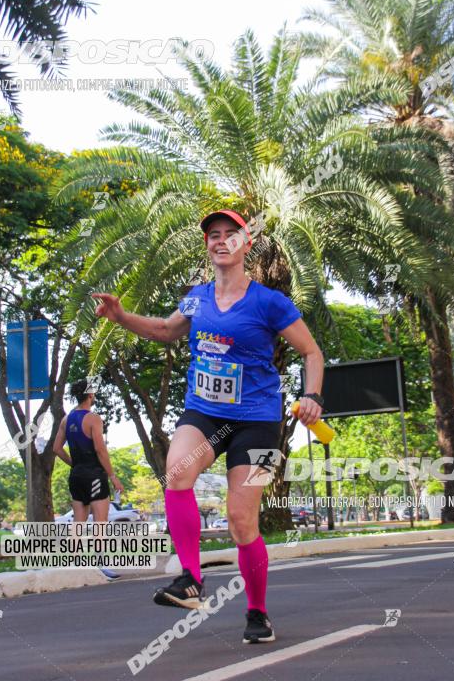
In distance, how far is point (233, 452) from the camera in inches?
199

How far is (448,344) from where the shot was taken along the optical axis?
945 inches

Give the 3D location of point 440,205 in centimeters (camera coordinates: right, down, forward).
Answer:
(413, -261, 2050)

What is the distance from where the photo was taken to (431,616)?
19.2ft

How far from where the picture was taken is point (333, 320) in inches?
735

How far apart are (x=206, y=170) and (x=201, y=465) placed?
14.7 m

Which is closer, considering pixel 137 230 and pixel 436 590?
pixel 436 590

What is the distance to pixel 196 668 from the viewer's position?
4.29 m

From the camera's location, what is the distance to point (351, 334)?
1224 inches

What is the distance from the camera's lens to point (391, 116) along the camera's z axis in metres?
23.8

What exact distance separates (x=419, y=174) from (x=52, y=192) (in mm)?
6612

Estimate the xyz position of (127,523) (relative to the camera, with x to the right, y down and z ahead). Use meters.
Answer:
(-1.25, 2.30, 13.37)

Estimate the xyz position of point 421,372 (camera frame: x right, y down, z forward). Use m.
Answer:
(6.66, 1.10, 36.32)

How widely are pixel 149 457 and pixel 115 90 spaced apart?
56.2 feet

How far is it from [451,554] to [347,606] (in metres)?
5.60

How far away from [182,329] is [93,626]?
1900 mm

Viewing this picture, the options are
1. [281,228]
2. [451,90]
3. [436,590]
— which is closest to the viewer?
[436,590]

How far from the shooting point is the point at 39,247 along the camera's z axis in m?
26.2

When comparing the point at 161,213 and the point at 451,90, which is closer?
the point at 161,213

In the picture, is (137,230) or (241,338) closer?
(241,338)

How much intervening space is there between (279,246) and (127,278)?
8.61 feet

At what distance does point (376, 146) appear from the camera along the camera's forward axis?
1822 centimetres

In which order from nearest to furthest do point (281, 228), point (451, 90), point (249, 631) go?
point (249, 631) < point (281, 228) < point (451, 90)
